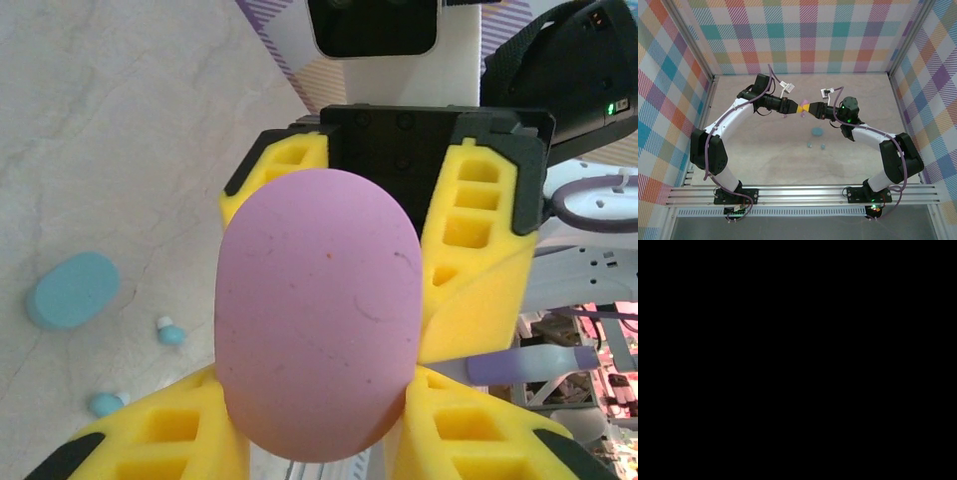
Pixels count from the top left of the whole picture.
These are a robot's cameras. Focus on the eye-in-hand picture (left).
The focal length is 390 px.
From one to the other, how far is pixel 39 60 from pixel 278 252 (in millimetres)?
359

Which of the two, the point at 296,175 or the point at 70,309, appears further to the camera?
the point at 70,309

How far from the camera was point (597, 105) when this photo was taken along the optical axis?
176 millimetres

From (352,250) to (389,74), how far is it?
9.3 cm

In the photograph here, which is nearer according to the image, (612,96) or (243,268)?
(243,268)

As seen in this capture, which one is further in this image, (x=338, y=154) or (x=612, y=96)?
(x=612, y=96)

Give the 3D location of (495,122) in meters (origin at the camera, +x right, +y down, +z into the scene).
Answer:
(0.056, -0.037, 0.120)

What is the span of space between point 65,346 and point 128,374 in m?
0.05

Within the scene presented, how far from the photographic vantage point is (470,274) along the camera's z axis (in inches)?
3.34

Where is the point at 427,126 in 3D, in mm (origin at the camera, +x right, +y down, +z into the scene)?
(40, -40, 136)

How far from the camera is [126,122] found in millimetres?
365

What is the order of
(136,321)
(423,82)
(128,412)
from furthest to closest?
(136,321) > (423,82) > (128,412)

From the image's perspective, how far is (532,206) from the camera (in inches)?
3.71

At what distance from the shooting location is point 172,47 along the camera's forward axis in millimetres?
443

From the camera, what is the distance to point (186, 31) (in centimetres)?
47.0

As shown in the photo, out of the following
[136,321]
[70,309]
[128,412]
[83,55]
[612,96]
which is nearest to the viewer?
[128,412]

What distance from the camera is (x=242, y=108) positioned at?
51.4 centimetres

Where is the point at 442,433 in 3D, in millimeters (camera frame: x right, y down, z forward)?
(23, 34, 68)

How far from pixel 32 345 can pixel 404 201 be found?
10.17 inches

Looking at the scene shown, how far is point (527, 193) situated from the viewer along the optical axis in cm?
9.8

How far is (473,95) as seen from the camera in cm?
14.2

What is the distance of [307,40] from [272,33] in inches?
2.38

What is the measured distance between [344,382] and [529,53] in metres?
0.19
